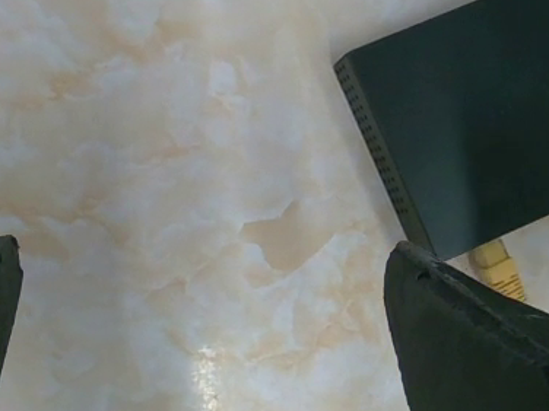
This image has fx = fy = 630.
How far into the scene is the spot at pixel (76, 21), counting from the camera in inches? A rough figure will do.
11 in
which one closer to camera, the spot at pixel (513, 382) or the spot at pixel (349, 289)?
the spot at pixel (513, 382)
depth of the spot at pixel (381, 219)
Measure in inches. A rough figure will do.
12 in
